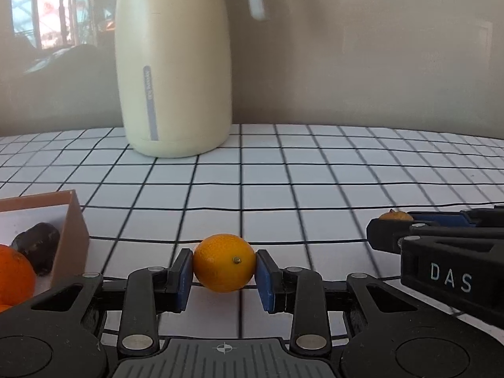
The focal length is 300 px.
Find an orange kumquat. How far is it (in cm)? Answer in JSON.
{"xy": [224, 262], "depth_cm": 14.0}
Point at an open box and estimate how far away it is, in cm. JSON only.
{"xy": [74, 229], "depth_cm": 18.1}
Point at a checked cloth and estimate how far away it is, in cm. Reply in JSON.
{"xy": [304, 173], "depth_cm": 29.6}
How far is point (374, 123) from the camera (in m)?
0.43
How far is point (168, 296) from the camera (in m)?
0.10
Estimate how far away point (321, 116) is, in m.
0.44
